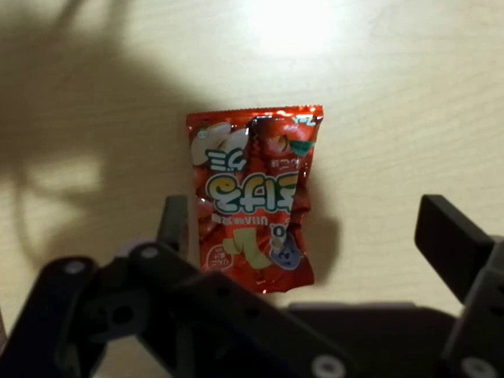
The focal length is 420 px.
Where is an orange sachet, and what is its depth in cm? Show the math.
Pixel: (252, 199)
Edges: (253, 108), (265, 293)
Apparent size = √((265 - 253)² + (293 - 108)²) = 185 px
True size ≈ 15.1 cm
Distance from the camera = focal length · true size / apparent size = 420 · 15.1 / 185 = 34.3 cm
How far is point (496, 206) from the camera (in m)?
0.334
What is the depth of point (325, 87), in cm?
32.1
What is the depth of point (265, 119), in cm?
31.6
